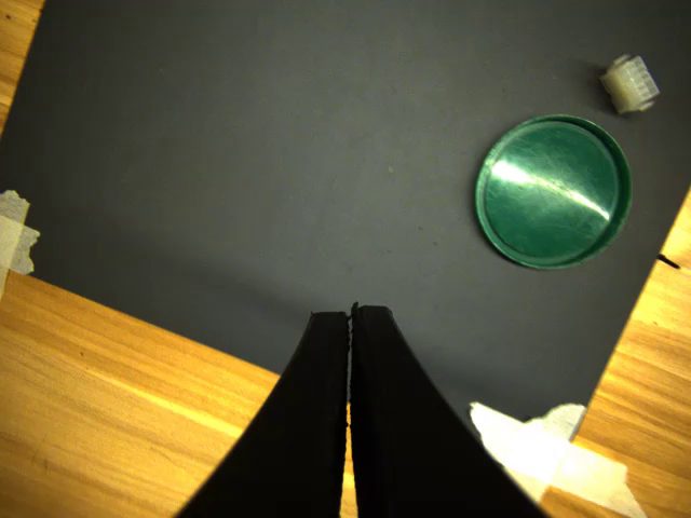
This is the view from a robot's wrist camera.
Question: How broad is the green lid? (in inches) Number only.
Answer: 3.1

Question: distance camera the small white terminal
(in inches) Number only.
Answer: 12.9

Question: Using depth, how far is the small white terminal near (629,84) from the green lid near (554,189)? (in inches) Number only.
Answer: 2.5

Question: Can I get the width of the small white terminal? (in inches) Number only.
Answer: 1.0

Question: Let me know the depth of the green lid. (in inches) Number only.
Answer: 13.9

